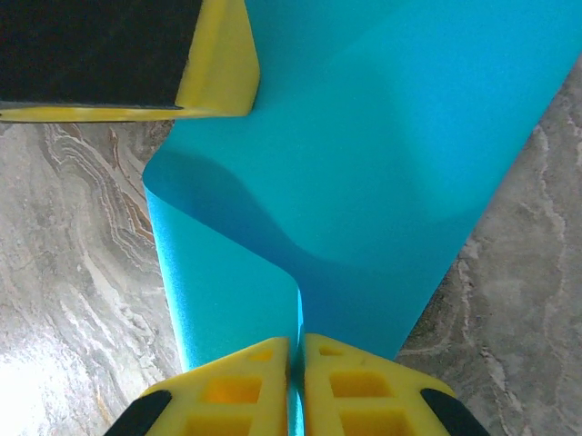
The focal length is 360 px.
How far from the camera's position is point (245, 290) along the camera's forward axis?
0.113 metres

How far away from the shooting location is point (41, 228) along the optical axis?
0.494ft

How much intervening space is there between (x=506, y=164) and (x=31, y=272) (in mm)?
184

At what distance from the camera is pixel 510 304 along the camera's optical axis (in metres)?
0.090

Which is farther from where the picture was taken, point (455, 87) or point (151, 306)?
point (151, 306)

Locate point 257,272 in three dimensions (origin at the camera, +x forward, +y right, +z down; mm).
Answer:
(111, -11, 17)

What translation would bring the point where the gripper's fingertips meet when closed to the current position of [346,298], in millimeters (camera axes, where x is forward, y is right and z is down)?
(9, 14, -12)

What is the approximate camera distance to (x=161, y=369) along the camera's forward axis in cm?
13.1

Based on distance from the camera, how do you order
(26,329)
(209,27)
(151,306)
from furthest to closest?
(26,329), (151,306), (209,27)

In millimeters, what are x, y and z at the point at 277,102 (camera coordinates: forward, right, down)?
(107, -4, -35)

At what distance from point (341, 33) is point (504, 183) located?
2.34 inches

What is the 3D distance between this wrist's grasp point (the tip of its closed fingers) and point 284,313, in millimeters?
17

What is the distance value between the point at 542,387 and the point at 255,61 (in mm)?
115

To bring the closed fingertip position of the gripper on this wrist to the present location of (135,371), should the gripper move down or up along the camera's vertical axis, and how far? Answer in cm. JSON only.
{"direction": "down", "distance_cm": 2.4}

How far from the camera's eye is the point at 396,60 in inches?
3.68

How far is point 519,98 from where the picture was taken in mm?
84

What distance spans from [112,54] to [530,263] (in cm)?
10.4

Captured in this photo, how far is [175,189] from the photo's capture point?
12.0cm

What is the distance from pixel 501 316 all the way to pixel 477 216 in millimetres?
27

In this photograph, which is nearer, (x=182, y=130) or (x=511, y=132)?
(x=511, y=132)

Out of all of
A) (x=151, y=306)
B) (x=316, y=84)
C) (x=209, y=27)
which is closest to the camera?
(x=209, y=27)

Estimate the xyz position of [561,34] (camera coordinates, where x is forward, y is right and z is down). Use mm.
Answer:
(82, 62, -43)

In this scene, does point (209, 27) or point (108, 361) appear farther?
point (108, 361)

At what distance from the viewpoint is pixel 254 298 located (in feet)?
0.367

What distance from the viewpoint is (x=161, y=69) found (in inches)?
2.77

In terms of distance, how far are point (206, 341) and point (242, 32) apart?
0.094 meters

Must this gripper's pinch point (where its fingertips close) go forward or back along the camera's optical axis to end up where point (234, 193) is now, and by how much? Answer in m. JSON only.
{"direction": "forward", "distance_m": 0.020}
